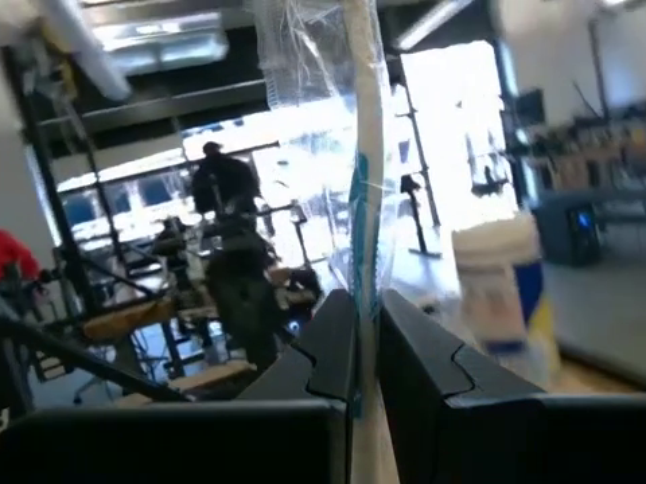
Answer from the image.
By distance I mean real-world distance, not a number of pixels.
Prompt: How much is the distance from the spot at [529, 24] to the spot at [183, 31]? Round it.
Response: 3.1 meters

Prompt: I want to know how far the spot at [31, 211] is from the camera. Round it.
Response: 3.3 meters

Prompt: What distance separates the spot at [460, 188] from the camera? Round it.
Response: 4.5 meters

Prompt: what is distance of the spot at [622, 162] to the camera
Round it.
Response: 3.1 meters

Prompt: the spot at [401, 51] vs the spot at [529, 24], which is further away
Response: the spot at [401, 51]

